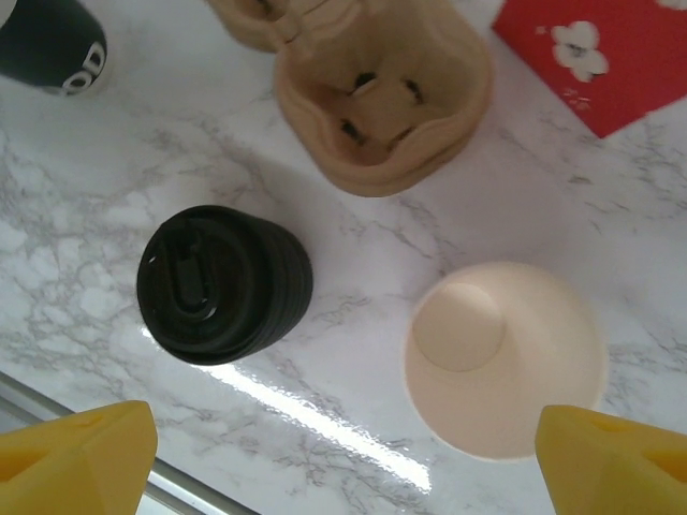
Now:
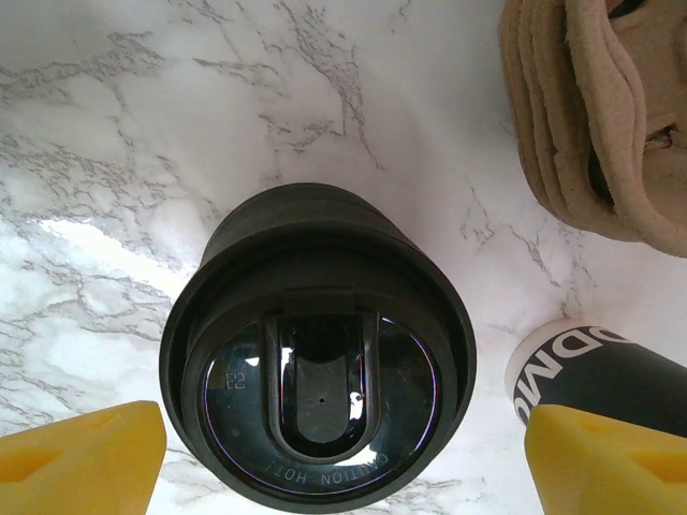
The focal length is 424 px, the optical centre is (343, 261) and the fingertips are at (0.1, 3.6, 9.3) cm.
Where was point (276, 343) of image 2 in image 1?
[166, 253]
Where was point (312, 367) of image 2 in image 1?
[182, 263]
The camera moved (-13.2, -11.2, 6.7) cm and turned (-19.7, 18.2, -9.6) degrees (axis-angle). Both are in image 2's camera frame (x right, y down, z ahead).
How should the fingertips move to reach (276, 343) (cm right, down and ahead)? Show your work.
Same point in image 1: (166, 253)
Lens distortion: small
Corrected for the turn = (166, 253) rotated by (19.7, -18.2, 9.6) degrees = (-33, 24)
Disparity in y = 24 - 343 = -319 px
Pixels from centre = 24 - 261 = -237 px
Depth = (focal length · move down - pixels from centre · move ahead) / disparity = (424 · (-11.2) - (-237) · 6.7) / (-319) = (-4748.8 - (-1587.9)) / (-319) = -3160.9 / (-319) = 9.9 cm
Right of the camera = (x - centre x) · depth / focal length = (276 - 343) · 9.9 / 424 = -1.6 cm
Down from the camera = (y - centre y) · depth / focal length = (343 - 261) · 9.9 / 424 = 1.9 cm
From the fingertips = (right, down, depth) - fingertips = (-1.6, 1.9, 9.9) - (0.1, 3.6, 9.3) = (-1.7, -1.7, 0.6) cm
Between the fingers? maybe
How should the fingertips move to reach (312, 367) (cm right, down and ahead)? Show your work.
Same point in image 1: (182, 263)
Lens distortion: small
Corrected for the turn = (182, 263) rotated by (19.7, -18.2, 9.6) degrees = (-7, 44)
Disparity in y = 44 - 367 = -323 px
Pixels from centre = 44 - 261 = -217 px
Depth = (focal length · move down - pixels from centre · move ahead) / disparity = (424 · (-11.2) - (-217) · 6.7) / (-323) = (-4748.8 - (-1453.9)) / (-323) = -3294.9 / (-323) = 10.2 cm
Right of the camera = (x - centre x) · depth / focal length = (312 - 343) · 10.2 / 424 = -0.7 cm
Down from the camera = (y - centre y) · depth / focal length = (367 - 261) · 10.2 / 424 = 2.5 cm
From the fingertips = (right, down, depth) - fingertips = (-0.7, 2.5, 10.2) - (0.1, 3.6, 9.3) = (-0.8, -1.1, 0.9) cm
Between the fingers? maybe
